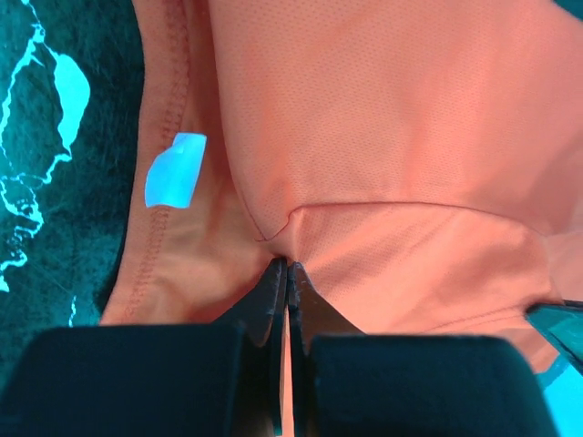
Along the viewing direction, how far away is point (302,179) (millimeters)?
136 millimeters.
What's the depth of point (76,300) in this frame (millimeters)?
138 millimeters.
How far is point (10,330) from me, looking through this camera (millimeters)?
133 millimeters.
